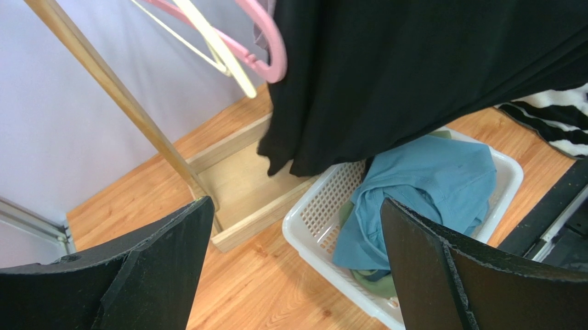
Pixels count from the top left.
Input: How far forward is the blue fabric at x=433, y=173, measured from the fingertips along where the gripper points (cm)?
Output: 21.2
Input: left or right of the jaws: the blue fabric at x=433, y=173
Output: right
